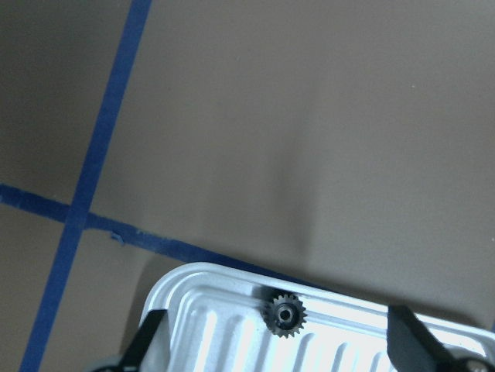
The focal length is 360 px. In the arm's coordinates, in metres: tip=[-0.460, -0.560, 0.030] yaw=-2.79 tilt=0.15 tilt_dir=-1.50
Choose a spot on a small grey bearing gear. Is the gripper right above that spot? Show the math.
Small grey bearing gear: at (284, 314)
Where the gripper would land: (269, 298)
Error right in the image ≈ 0.007 m
Error up in the image ≈ -0.009 m
Image right, in the arm's axes = (cos(yaw), sin(yaw)) = (cos(-2.79), sin(-2.79)) = (-0.939, -0.344)
Image up, in the arm's axes = (-sin(yaw), cos(yaw)) = (0.344, -0.939)
Move = error right · image right + error up · image up = 0.007 · (-0.939, -0.344) + (-0.009) · (0.344, -0.939) = (-0.010, 0.006) m
New position = tip + move = (-0.460, -0.560) + (-0.010, 0.006) = (-0.470, -0.554) m
Distance to move = √((-0.010)² + 0.006²) = 0.012 m
Lined up (within 0.02 m)? 0.012 < 0.02, so yes
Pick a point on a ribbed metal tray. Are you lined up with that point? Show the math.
Ribbed metal tray: at (217, 332)
Where the gripper would land: (269, 298)
Error right in the image ≈ -0.028 m
Error up in the image ≈ -0.019 m
Image right, in the arm's axes = (cos(yaw), sin(yaw)) = (cos(-2.79), sin(-2.79)) = (-0.939, -0.344)
Image up, in the arm's axes = (-sin(yaw), cos(yaw)) = (0.344, -0.939)
Move = error right · image right + error up · image up = -0.028 · (-0.939, -0.344) + (-0.019) · (0.344, -0.939) = (0.020, 0.027) m
New position = tip + move = (-0.460, -0.560) + (0.020, 0.027) = (-0.440, -0.533) m
Distance to move = √(0.020² + 0.027²) = 0.034 m
Lined up (within 0.02 m)? 0.034 ≥ 0.02, so no
